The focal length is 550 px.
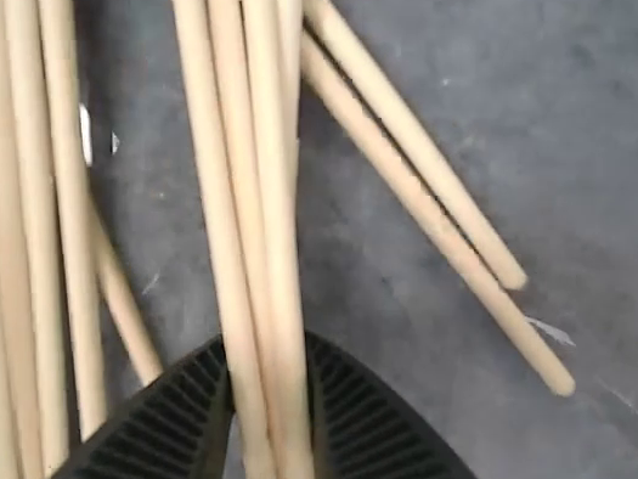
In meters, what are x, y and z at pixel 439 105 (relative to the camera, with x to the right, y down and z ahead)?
(0.027, -0.030, 0.127)

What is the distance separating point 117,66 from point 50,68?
0.015 meters

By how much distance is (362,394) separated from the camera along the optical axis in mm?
106

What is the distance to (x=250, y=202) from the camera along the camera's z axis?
11.4 centimetres

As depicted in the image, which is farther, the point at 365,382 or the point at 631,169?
the point at 631,169

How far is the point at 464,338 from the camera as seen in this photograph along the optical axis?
14.1 centimetres

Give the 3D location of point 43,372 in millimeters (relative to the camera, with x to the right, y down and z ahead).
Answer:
(-62, 30, 122)

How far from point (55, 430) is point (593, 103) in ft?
0.474

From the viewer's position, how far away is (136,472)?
0.086 metres

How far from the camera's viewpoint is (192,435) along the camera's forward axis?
3.71 inches

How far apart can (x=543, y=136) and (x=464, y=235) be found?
2.9 cm

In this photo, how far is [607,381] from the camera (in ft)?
0.479

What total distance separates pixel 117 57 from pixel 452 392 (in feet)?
0.373

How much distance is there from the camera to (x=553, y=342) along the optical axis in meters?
0.142

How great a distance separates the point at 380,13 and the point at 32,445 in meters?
0.127

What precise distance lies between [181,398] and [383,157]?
0.215 feet

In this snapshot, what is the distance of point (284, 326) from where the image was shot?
11.0 cm

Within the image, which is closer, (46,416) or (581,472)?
(46,416)

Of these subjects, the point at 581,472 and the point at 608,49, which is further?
the point at 581,472

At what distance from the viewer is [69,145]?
113 mm

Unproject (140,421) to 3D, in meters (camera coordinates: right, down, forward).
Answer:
(-0.031, 0.032, 0.096)
